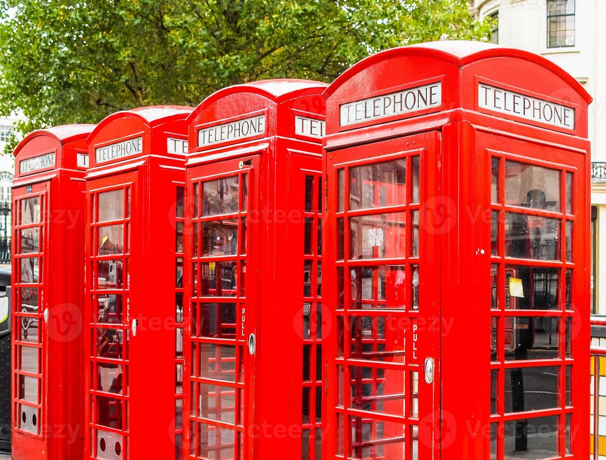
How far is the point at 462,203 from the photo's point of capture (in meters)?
3.91

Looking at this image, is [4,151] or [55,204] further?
[4,151]

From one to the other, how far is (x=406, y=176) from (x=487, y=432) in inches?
52.3

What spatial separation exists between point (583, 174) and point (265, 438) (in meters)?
2.49

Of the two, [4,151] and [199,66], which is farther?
[4,151]

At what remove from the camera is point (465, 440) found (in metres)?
3.90

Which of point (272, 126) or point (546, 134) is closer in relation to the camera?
point (546, 134)

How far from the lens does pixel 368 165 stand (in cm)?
440

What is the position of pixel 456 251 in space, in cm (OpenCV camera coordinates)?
(74, 10, 392)

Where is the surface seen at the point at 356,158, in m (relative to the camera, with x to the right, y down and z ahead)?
(0.29, -0.39, 4.45)

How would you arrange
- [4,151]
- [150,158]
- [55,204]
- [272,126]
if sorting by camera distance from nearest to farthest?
[272,126]
[150,158]
[55,204]
[4,151]

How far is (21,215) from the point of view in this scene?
7785mm

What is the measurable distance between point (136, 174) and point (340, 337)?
244 centimetres

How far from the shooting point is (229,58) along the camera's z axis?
12.9 m

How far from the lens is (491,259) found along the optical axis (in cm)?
400

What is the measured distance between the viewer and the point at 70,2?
1391 cm

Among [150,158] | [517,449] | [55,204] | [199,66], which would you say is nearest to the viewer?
[517,449]

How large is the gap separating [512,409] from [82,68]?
11.7m

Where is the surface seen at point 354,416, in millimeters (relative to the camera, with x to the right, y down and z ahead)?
(284, 1023, 4473)

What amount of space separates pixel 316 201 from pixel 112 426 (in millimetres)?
2644

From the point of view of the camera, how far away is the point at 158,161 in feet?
20.1

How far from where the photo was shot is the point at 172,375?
243 inches

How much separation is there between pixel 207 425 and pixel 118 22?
10.0 metres
